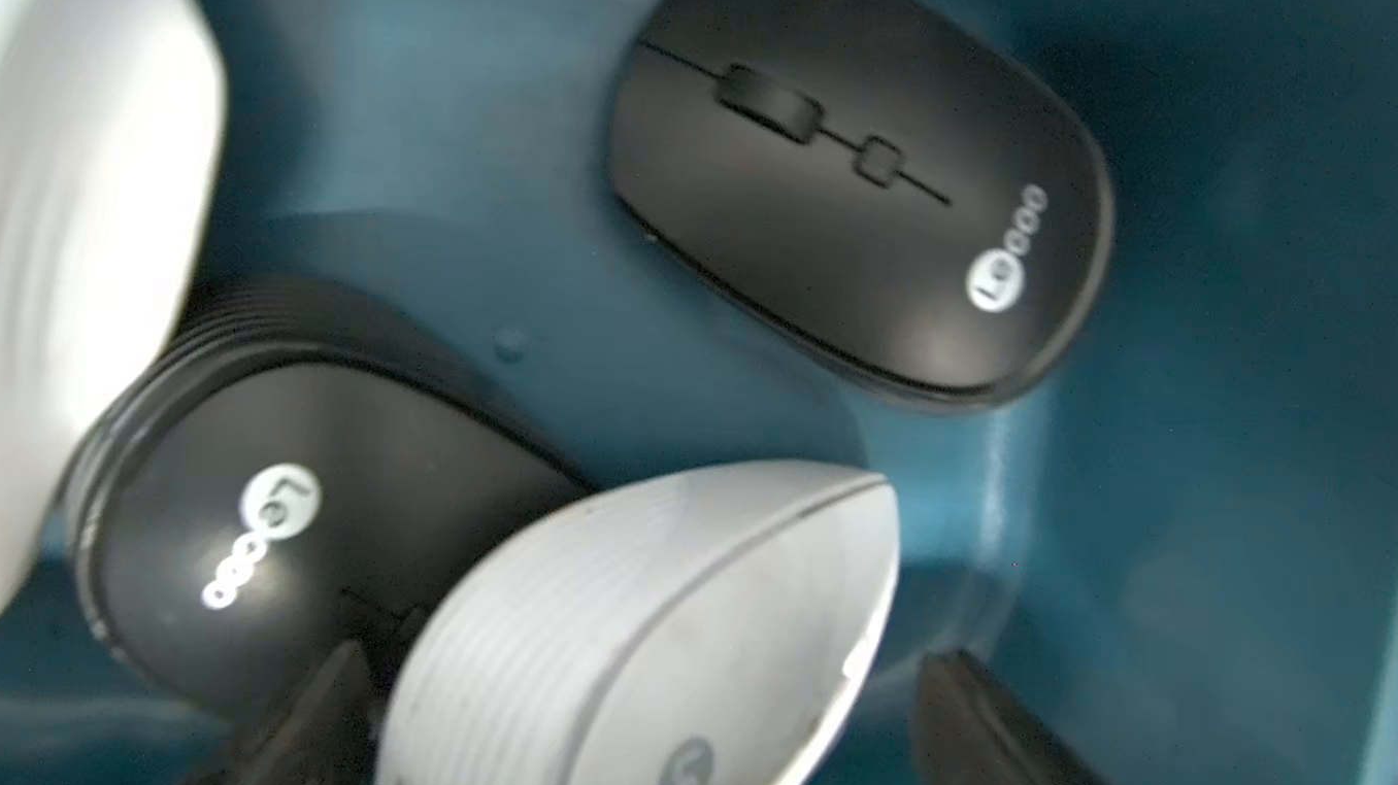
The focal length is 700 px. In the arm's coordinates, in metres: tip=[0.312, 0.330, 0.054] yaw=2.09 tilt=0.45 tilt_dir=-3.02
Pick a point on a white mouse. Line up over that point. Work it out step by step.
White mouse: pixel (635, 674)
Where the gripper would land: (654, 685)
Offset right in the image ≈ -0.006 m
Offset up in the image ≈ 0.010 m
Image right, in the arm's axes = (cos(yaw), sin(yaw)) = (cos(2.09), sin(2.09)) = (-0.496, 0.868)
Image up, in the arm's axes = (-sin(yaw), cos(yaw)) = (-0.868, -0.496)
Move = offset right * image right + offset up * image up = -0.006 * (-0.496, 0.868) + 0.010 * (-0.868, -0.496) = (-0.006, -0.010) m
Goal = tip + move = (0.312, 0.330) + (-0.006, -0.010) = (0.306, 0.320) m
Length of the move = sqrt((-0.006)^2 + (-0.010)^2) = 0.012 m
Lined up before moving (within 0.02 m)? 0.012 < 0.02, so yes
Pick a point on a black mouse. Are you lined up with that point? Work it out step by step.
Black mouse: pixel (856, 167)
Where the gripper would land: (654, 685)
Offset right in the image ≈ 0.034 m
Offset up in the image ≈ 0.068 m
Image right, in the arm's axes = (cos(yaw), sin(yaw)) = (cos(2.09), sin(2.09)) = (-0.496, 0.868)
Image up, in the arm's axes = (-sin(yaw), cos(yaw)) = (-0.868, -0.496)
Move = offset right * image right + offset up * image up = 0.034 * (-0.496, 0.868) + 0.068 * (-0.868, -0.496) = (-0.076, -0.004) m
Goal = tip + move = (0.312, 0.330) + (-0.076, -0.004) = (0.236, 0.326) m
Length of the move = sqrt((-0.076)^2 + (-0.004)^2) = 0.076 m
Lined up (within 0.02 m)? 0.076 >= 0.02, so no
